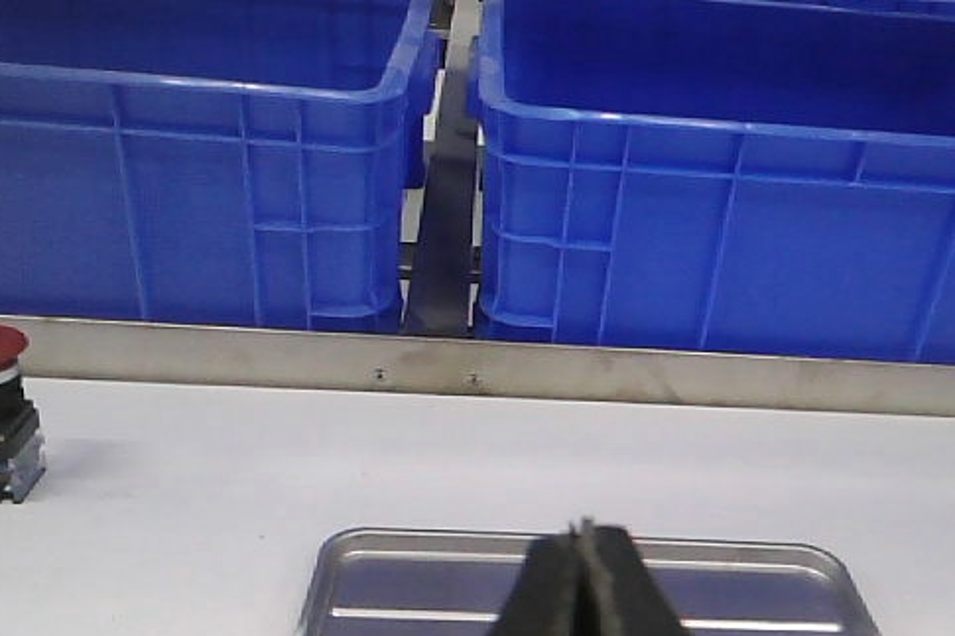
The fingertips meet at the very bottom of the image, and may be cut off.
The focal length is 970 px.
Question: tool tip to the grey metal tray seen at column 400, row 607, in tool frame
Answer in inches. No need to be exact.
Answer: left 3, then down 7, then forward 10

